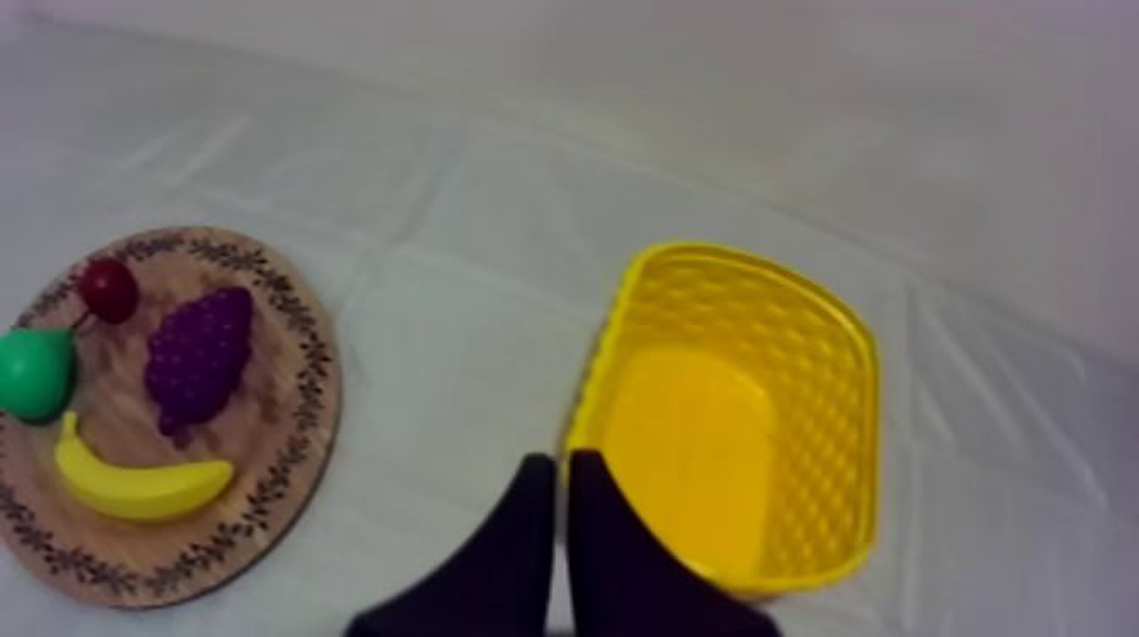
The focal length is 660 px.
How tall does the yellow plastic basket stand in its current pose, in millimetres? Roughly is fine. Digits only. 99
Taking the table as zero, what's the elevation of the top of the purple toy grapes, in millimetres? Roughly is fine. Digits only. 49
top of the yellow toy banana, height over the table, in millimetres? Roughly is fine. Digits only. 34
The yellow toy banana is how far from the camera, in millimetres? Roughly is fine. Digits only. 329
